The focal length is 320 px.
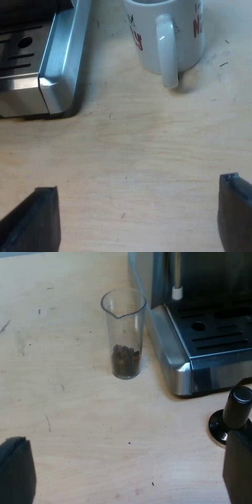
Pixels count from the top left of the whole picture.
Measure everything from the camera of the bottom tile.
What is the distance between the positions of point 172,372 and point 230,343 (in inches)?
3.18

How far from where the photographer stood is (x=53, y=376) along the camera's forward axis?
44.2 cm

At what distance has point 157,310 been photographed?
0.448 meters

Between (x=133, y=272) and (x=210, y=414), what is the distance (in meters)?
0.278

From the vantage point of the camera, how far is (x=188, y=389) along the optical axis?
38.9 cm

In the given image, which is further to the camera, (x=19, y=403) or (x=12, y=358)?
(x=12, y=358)

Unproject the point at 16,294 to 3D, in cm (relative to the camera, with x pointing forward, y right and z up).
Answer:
(57.5, -19.6, 14.9)

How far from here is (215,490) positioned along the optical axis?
0.332 meters

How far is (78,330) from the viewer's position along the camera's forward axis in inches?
19.95

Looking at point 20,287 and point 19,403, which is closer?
point 19,403

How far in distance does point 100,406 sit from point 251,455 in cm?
31.7

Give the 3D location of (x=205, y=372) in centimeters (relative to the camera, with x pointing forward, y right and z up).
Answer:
(37.8, 9.3, 0.6)

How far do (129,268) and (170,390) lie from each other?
27.1 cm

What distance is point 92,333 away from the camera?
19.73 inches

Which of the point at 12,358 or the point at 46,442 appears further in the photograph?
the point at 12,358

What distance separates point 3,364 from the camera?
459 millimetres

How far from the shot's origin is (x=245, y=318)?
0.426m
